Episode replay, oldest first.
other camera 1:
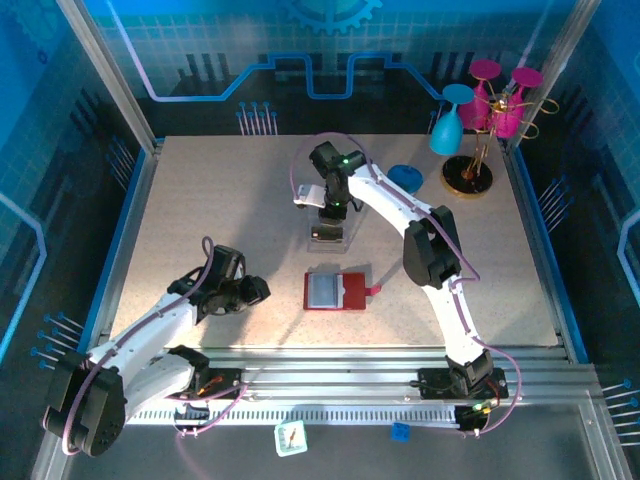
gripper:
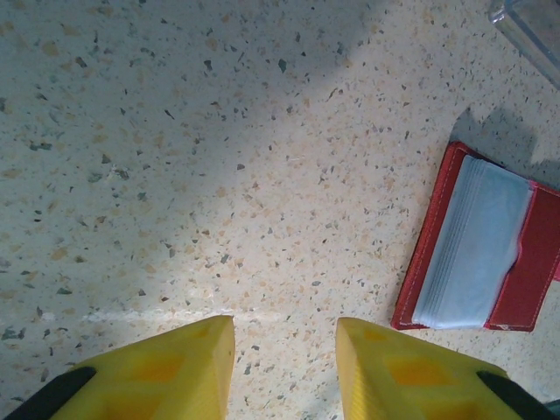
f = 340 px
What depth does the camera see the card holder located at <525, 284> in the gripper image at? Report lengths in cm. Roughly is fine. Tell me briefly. Around 24 centimeters.
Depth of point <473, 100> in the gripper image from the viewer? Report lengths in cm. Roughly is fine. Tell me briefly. 18 centimeters or so.
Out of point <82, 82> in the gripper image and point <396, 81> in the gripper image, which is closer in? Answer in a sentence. Pretty sure it's point <82, 82> in the gripper image.
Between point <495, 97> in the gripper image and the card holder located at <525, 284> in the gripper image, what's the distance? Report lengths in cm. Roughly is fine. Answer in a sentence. It comes to 14 centimeters.
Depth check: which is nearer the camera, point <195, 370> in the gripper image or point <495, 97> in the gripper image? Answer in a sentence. Point <195, 370> in the gripper image is in front.
